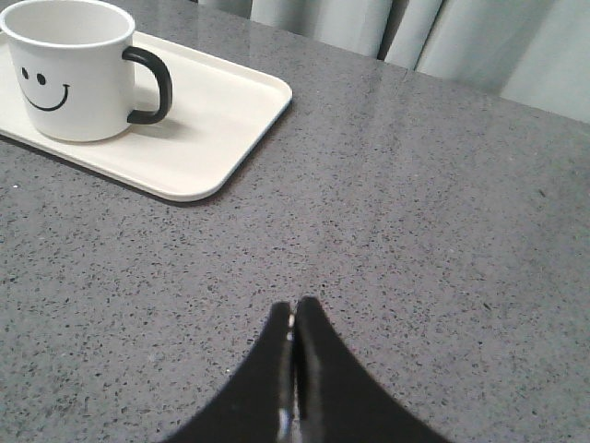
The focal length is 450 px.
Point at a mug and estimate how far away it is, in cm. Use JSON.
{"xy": [72, 53], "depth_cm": 32.5}
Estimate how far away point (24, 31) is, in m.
0.362
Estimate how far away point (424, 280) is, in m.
0.330
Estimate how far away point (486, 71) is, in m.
0.589
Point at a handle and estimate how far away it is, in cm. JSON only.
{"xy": [140, 55], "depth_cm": 35.2}
